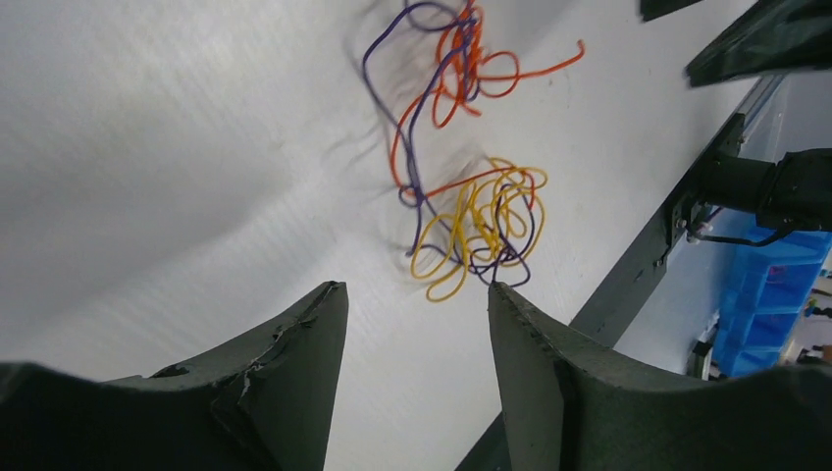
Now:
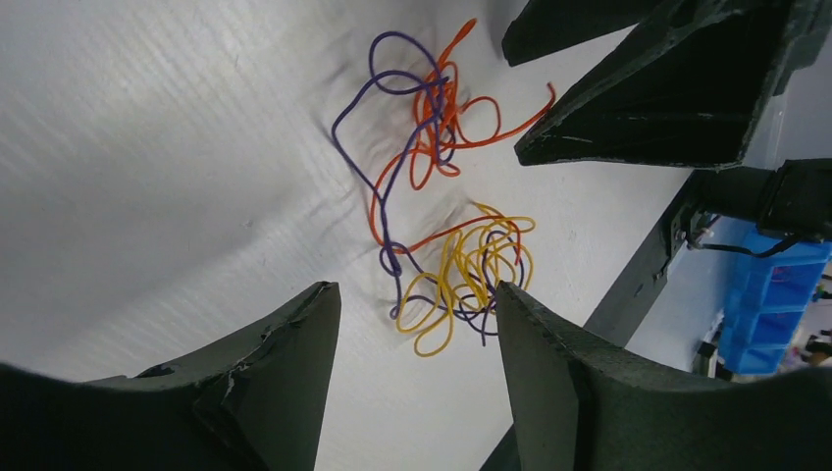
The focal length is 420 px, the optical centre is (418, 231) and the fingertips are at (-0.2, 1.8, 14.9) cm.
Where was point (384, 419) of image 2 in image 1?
[393, 366]
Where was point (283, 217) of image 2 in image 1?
[309, 143]
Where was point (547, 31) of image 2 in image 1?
out of view
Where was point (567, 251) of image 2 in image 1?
[574, 222]
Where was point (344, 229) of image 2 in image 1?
[366, 165]
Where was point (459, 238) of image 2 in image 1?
[473, 191]
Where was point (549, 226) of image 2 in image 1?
[558, 194]
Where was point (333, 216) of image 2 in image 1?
[356, 150]
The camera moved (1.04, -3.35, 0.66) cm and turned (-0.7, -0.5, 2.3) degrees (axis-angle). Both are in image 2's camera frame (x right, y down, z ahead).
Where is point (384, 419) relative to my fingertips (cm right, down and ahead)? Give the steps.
In image 1: (393, 366)
Lens distortion: small
Corrected for the turn = (393, 366) rotated by (0.7, 0.5, -2.3) degrees = (402, 361)
Parallax in y = 361 - 419 = -58 px
Pixels from centre = 361 - 231 = 130 px
Depth = (focal length * move down - pixels from centre * move ahead) / parallax = (420 * (-3.35) - 130 * 0.66) / (-58) = (-1407 - 85.8) / (-58) = -1492.8 / (-58) = 25.7 cm
Right of the camera: about -2.2 cm
Down from the camera: about 11.7 cm
From the fingertips = (right, down, depth) - fingertips = (-2.2, 11.7, 25.7) - (-0.2, 1.8, 14.9) = (-2.0, 9.9, 10.8) cm
Would closing now pinch that exact spot? no
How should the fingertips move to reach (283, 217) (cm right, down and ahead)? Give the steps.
In image 1: (309, 143)
Lens distortion: small
Corrected for the turn = (309, 143) rotated by (0.7, 0.5, -2.3) degrees = (309, 142)
Parallax in y = 142 - 217 = -75 px
Pixels from centre = 142 - 231 = -89 px
Depth = (focal length * move down - pixels from centre * move ahead) / parallax = (420 * (-3.35) - (-89) * 0.66) / (-75) = (-1407 - (-58.74)) / (-75) = -1348.26 / (-75) = 18.0 cm
Right of the camera = (x - centre x) * depth / focal length = (283 - 418) * 18.0 / 420 = -5.8 cm
Down from the camera = (y - centre y) * depth / focal length = (217 - 231) * 18.0 / 420 = -0.6 cm
From the fingertips = (right, down, depth) - fingertips = (-5.8, -0.6, 18.0) - (-0.2, 1.8, 14.9) = (-5.6, -2.4, 3.1) cm
Would closing now pinch that exact spot? no
